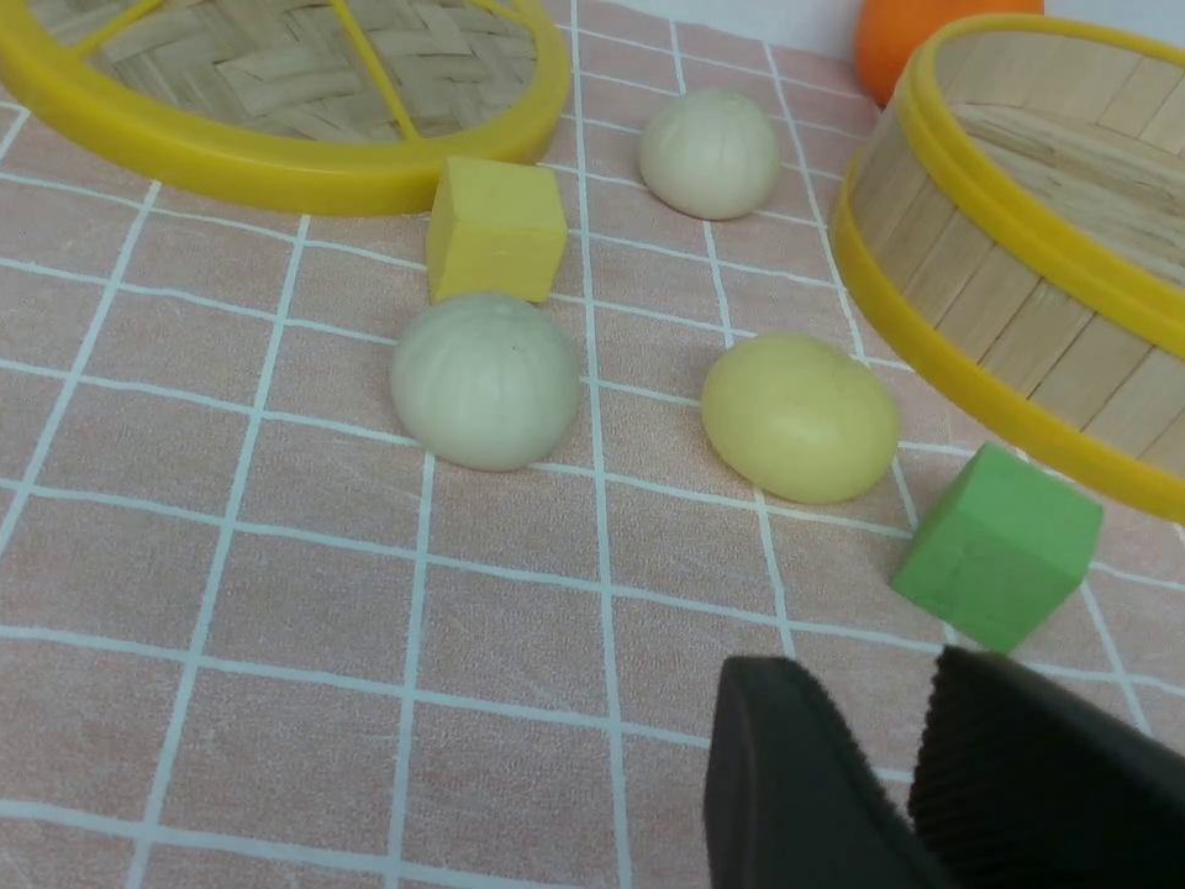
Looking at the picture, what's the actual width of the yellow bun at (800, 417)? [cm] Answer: Maybe 5.8 cm.
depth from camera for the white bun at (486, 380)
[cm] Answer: It's about 29.2 cm away.
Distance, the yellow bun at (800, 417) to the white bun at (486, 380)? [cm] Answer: Best guess: 9.1 cm.
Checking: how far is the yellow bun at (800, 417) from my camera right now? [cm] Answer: 31.3 cm or so.
